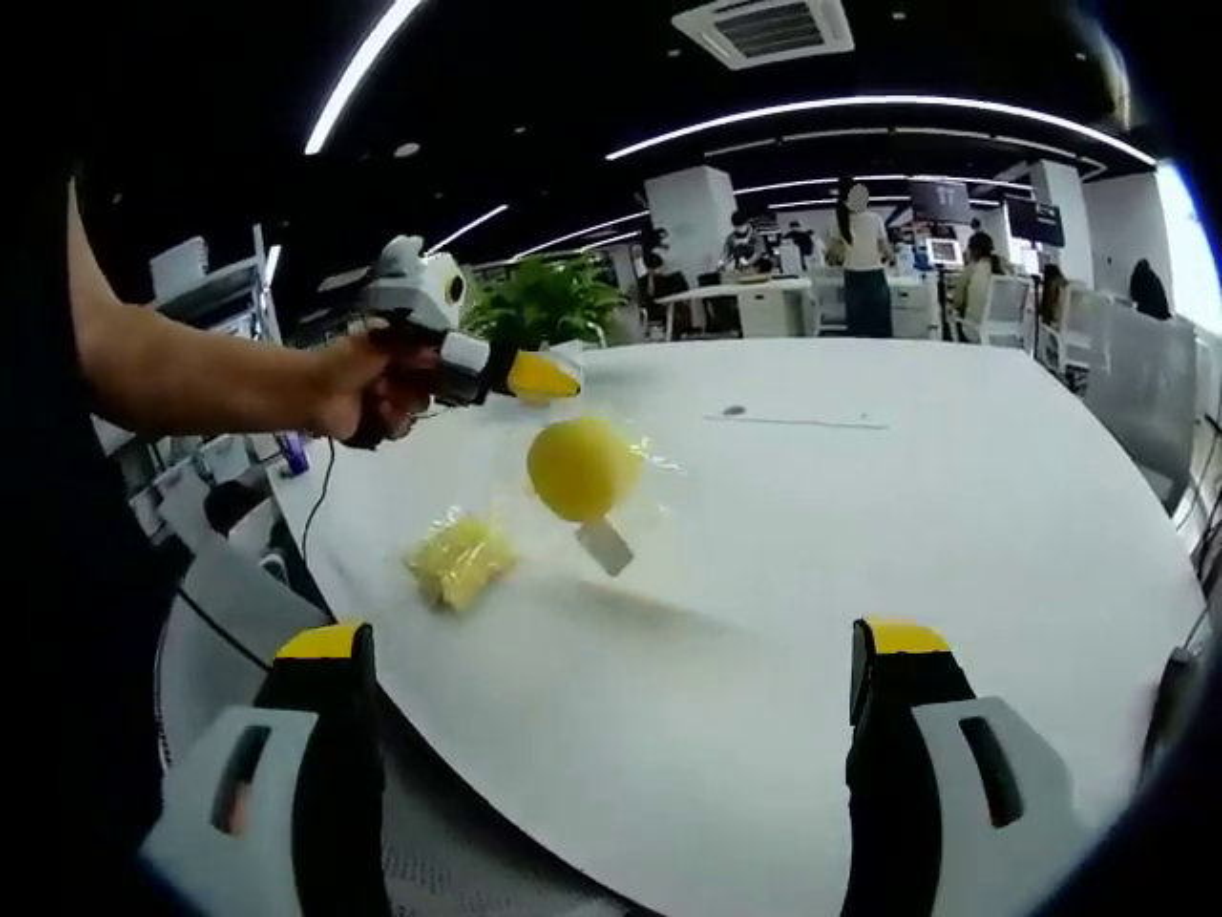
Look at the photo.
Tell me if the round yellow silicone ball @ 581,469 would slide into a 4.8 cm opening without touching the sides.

No

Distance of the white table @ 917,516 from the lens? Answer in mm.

Looks like 296 mm.

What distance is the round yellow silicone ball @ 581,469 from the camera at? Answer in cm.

26.4 cm from the camera.

